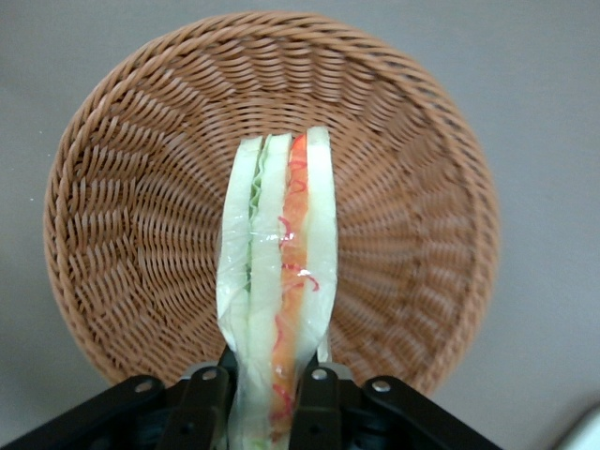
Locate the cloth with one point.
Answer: The camera can't see the cloth from here.
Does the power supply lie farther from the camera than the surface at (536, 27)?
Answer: There isn't a power supply in this view.
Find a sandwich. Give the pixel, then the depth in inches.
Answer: (277, 291), 5.1 in
